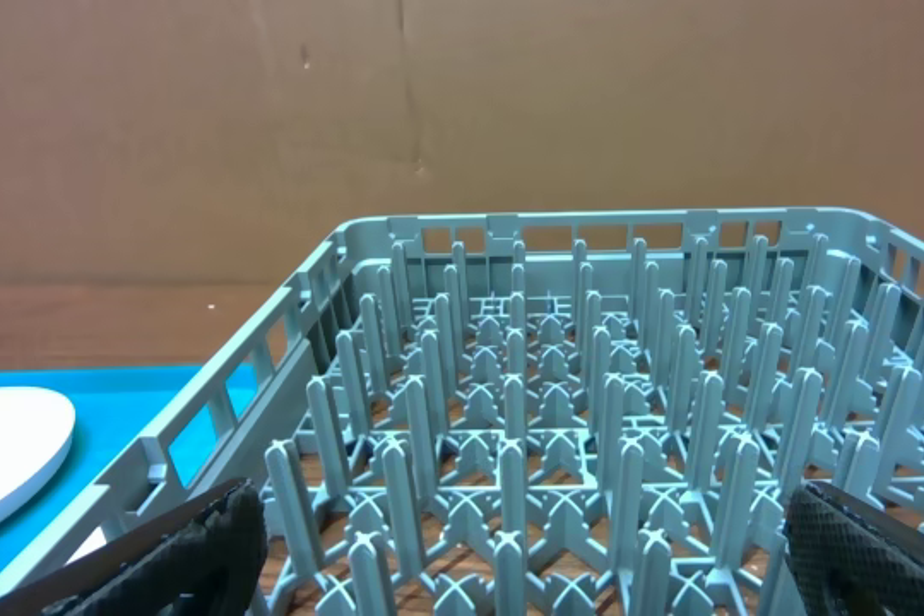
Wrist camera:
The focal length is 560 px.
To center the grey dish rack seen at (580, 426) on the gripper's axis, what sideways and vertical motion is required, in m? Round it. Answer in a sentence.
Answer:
It's 0.04 meters to the right and 0.16 meters down.
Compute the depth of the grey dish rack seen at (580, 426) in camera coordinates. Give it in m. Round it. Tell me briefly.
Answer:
0.37 meters from the camera.
